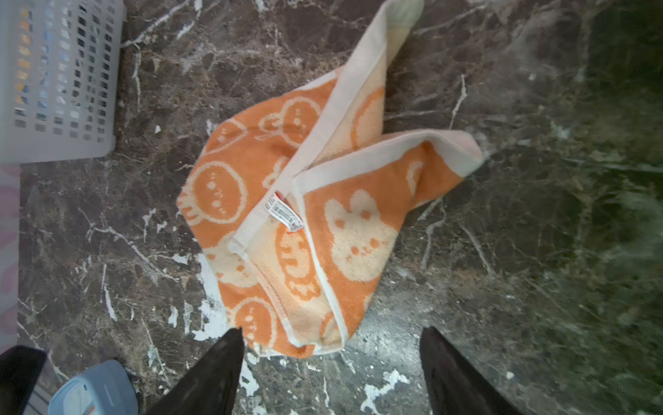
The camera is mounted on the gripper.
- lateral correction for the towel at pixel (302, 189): left
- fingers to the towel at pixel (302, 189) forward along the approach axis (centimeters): 9
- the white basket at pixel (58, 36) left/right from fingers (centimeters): left 27
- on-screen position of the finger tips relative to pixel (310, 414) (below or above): above
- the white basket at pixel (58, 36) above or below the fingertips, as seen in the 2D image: above
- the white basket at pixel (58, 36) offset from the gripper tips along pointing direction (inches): 9
